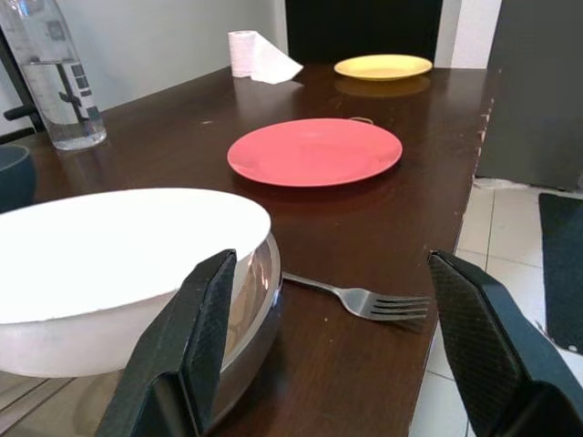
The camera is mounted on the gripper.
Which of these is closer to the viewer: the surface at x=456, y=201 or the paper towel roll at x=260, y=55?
The surface at x=456, y=201

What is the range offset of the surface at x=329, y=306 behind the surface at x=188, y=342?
About 16.8 cm

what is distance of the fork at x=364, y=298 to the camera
About 24.2 cm

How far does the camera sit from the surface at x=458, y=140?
About 46.0 cm

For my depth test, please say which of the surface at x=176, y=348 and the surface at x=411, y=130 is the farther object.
The surface at x=411, y=130

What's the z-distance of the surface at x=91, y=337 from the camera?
About 11.6 cm

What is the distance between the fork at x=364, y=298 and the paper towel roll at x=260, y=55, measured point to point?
About 72.4 cm

